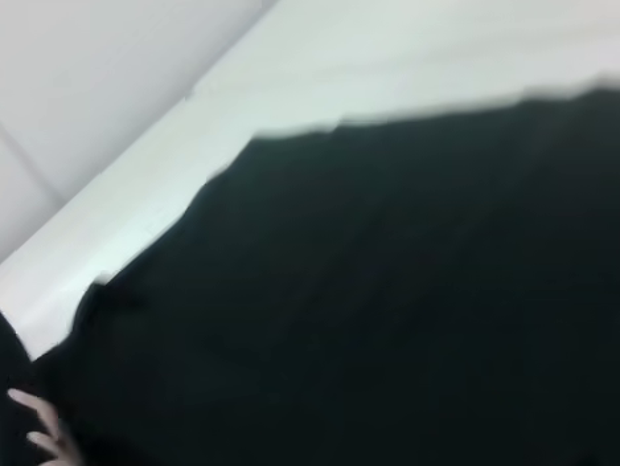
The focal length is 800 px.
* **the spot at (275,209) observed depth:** 58.6 centimetres
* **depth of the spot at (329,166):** 59.4 centimetres
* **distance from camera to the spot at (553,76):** 52.2 centimetres
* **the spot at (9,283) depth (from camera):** 80.3 centimetres
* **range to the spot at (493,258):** 40.9 centimetres
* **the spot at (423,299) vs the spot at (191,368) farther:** the spot at (191,368)
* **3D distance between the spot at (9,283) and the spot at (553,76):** 55.9 centimetres
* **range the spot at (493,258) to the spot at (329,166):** 21.1 centimetres
